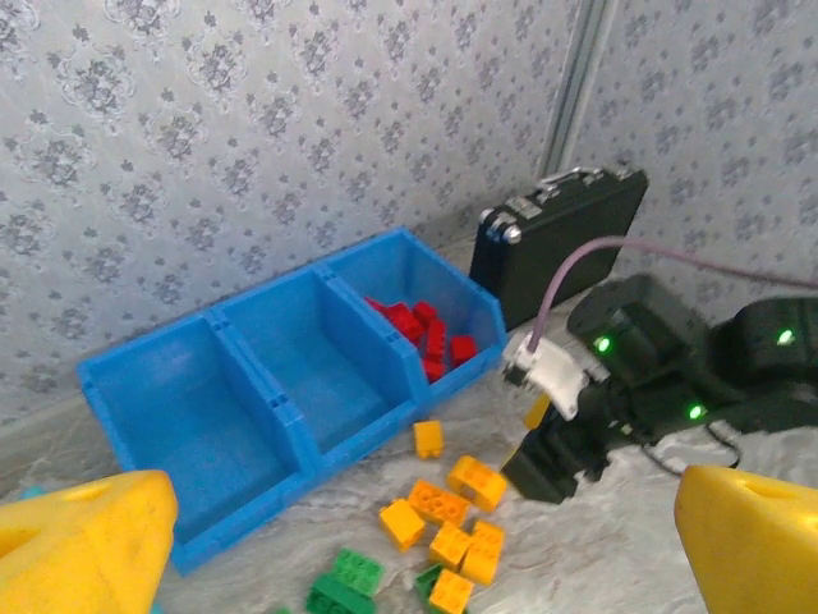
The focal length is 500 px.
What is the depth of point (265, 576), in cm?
50.5
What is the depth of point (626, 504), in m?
0.588
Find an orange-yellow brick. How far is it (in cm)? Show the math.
Position in the image: (439, 505)
Edges: (410, 493), (464, 518)
Span in pixels = sqrt((464 - 410)^2 + (518 - 493)^2) = 60 px
Physical span ≈ 6.4 cm
Depth = focal length * physical span / span in pixels = 500 * 6.4 / 60 = 53.3 cm
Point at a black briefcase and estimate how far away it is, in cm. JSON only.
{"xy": [527, 236], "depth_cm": 61.8}
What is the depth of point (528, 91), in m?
0.841
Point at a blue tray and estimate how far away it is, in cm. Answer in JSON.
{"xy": [269, 390], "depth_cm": 53.3}
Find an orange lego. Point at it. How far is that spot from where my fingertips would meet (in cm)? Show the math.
Where the fingertips would meet: pixel (422, 496), depth ≈ 9.3 cm
Orange lego: pixel (401, 521), depth ≈ 52.5 cm
Ahead = object depth - fingertip depth = 52.5 - 9.3 = 43.2 cm
Right of the fingertips ≈ -1.5 cm
Down from the fingertips ≈ 18.9 cm
Straight-line distance = sqrt(ahead^2 + right^2 + down^2) = sqrt(43.2^2 + (-1.5)^2 + 18.9^2) = 47.2 cm
